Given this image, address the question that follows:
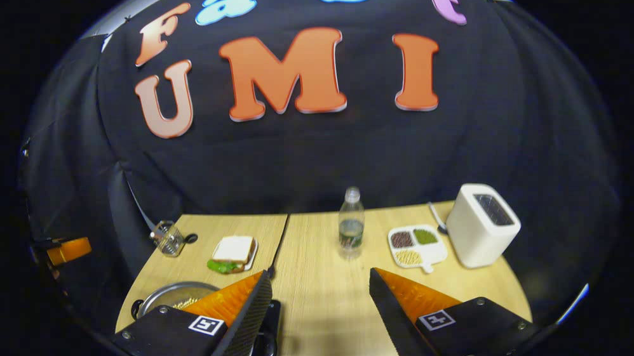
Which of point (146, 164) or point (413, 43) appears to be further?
point (146, 164)

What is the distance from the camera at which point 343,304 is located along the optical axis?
0.365 m

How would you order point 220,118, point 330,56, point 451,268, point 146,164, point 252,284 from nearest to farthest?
point 252,284 < point 451,268 < point 330,56 < point 220,118 < point 146,164

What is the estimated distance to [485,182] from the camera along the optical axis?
0.657 m

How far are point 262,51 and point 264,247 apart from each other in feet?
2.147

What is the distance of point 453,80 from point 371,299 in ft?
2.506

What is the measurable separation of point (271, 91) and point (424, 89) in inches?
18.40

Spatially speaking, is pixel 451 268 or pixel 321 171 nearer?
pixel 451 268

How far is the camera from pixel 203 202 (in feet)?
2.548

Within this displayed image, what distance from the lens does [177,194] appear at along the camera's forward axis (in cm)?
78.0

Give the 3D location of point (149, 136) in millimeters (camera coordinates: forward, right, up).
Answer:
(607, -679, 203)

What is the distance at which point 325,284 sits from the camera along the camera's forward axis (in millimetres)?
424

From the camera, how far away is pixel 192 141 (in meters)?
0.623

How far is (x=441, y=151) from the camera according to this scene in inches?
24.33

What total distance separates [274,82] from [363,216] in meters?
0.473

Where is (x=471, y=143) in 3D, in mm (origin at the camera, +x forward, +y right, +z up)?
(586, 567, 150)

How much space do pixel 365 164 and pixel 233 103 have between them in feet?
1.568

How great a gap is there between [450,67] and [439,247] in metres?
0.636

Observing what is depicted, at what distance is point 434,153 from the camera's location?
625mm

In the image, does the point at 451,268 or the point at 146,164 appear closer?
the point at 451,268

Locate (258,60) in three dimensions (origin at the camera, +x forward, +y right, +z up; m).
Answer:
(0.482, -0.167, 0.388)

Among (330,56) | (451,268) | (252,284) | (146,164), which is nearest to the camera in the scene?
(252,284)

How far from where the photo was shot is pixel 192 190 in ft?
2.439
